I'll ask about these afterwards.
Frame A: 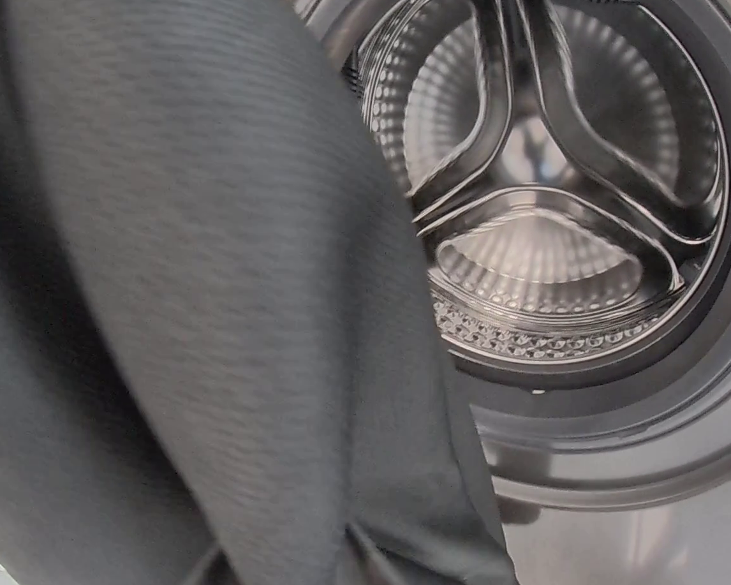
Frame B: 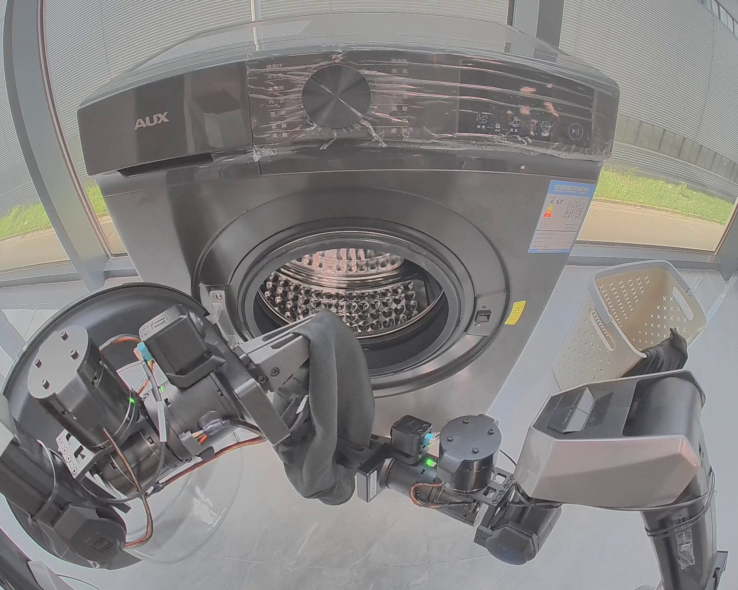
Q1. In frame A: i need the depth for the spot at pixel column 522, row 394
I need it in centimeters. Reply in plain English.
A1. The camera sees the spot at pixel column 522, row 394 at a depth of 26.3 cm.

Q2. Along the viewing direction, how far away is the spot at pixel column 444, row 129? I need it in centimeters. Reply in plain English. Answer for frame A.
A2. The spot at pixel column 444, row 129 appears at a camera distance of 44.6 cm.

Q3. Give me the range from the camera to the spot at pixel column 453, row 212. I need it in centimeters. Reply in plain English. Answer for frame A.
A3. The photo places the spot at pixel column 453, row 212 at a depth of 49.9 cm.

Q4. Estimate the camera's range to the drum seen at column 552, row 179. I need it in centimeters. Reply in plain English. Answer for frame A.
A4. From the lens, the drum seen at column 552, row 179 is about 40.0 cm away.

